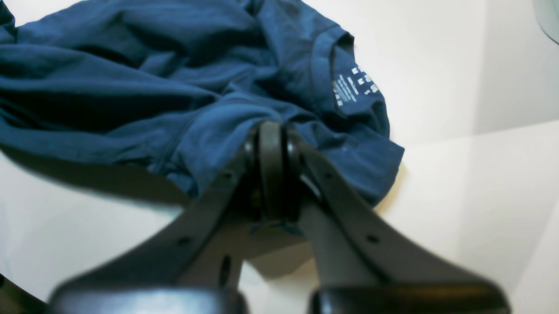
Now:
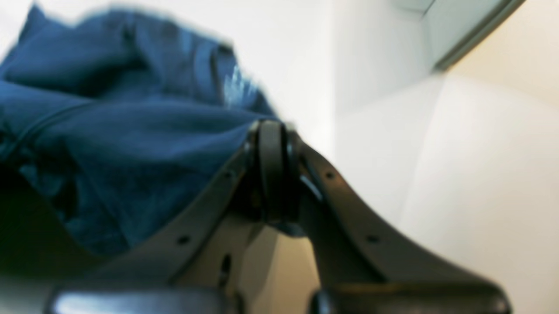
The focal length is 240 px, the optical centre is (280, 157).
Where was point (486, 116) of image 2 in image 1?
out of view
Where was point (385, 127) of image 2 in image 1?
[524, 160]
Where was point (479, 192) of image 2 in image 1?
out of view
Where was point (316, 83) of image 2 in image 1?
[450, 90]
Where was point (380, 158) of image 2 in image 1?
[510, 197]
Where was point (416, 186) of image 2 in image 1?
[547, 240]
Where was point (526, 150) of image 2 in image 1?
out of view
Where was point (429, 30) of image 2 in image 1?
out of view
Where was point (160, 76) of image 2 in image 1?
[287, 50]
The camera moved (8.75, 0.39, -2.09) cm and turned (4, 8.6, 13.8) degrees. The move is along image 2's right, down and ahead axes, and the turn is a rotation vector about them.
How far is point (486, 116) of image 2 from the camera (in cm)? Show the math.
In image 1: out of view, so can't triangulate
Estimated depth ~ 36.4 cm
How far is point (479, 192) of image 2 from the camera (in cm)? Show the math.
In image 1: out of view, so can't triangulate
Estimated depth ~ 32.6 cm
